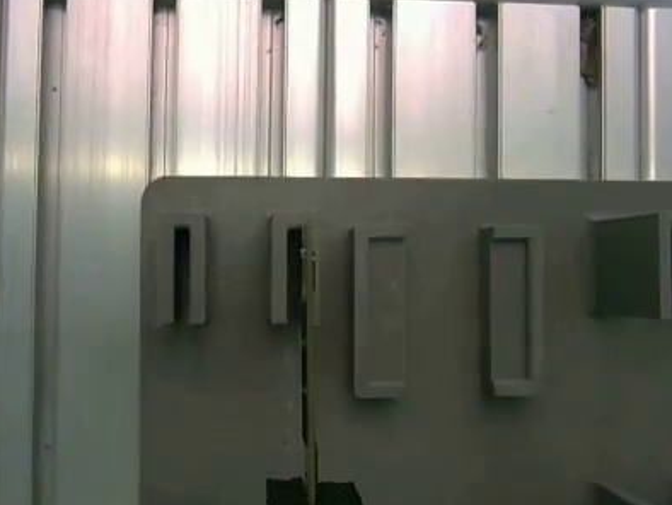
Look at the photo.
The matte grey holder plate located at column 232, row 461 sits 233 millimeters from the camera.
The image puts the point at column 446, row 267 at a depth of 243 millimeters.
The direct distance between the matte grey holder plate located at column 232, row 461 and the point at column 301, row 369 works out to 40 millimeters.
The distance between the lens and the point at column 355, row 86 is 250 millimeters.
distance from the point at column 161, row 243 to the point at column 355, row 86 is roughly 94 millimeters
Measured point to point, the point at column 106, row 137 and the point at column 434, row 115 are 120 millimeters apart.
Of the point at column 434, row 115 and the point at column 161, row 243, the more distant from the viewpoint is the point at column 434, row 115.
From the lens, the point at column 11, row 497 is about 229 millimeters away.
